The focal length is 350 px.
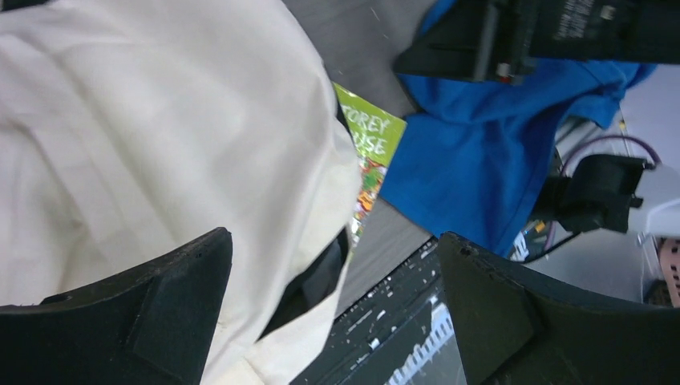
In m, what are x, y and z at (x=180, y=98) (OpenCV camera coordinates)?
(-0.111, -0.067, 0.240)

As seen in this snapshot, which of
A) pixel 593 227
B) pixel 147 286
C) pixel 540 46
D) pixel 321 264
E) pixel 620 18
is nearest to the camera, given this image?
pixel 147 286

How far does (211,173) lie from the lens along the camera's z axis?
0.819 feet

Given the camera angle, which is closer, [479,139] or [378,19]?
[378,19]

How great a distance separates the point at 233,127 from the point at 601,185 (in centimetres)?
39.7

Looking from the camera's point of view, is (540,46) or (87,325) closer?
(87,325)

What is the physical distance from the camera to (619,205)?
368mm

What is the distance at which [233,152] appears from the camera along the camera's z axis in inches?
10.14

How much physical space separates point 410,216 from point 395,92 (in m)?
0.15

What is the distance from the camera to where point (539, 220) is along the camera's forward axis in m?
0.47

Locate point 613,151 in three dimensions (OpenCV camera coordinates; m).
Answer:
(0.491, -0.077, 0.616)

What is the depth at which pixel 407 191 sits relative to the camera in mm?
414

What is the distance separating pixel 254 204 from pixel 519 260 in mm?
425

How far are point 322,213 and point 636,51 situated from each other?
24.2 centimetres

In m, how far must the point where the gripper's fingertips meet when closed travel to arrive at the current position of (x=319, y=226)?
0.14

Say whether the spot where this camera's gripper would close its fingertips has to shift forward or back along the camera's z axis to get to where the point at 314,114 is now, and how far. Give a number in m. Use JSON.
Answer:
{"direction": "forward", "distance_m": 0.100}

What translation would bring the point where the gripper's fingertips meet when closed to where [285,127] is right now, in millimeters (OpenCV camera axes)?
(-39, -69, 114)

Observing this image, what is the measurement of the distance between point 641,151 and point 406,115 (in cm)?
54.2

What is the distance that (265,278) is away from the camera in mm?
274

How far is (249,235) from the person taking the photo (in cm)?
26.8

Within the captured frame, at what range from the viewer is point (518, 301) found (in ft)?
0.27

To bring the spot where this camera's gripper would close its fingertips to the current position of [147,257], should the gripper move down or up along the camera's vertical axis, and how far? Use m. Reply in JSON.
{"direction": "down", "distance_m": 0.025}

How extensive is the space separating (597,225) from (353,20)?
36.0 centimetres

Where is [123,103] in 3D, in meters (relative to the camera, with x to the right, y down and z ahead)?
(-0.142, -0.059, 0.224)

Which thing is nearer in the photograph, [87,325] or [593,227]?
[87,325]

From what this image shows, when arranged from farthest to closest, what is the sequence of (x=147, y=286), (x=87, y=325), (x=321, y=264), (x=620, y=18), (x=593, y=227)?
(x=593, y=227), (x=321, y=264), (x=620, y=18), (x=147, y=286), (x=87, y=325)

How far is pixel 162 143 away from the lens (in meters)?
0.23
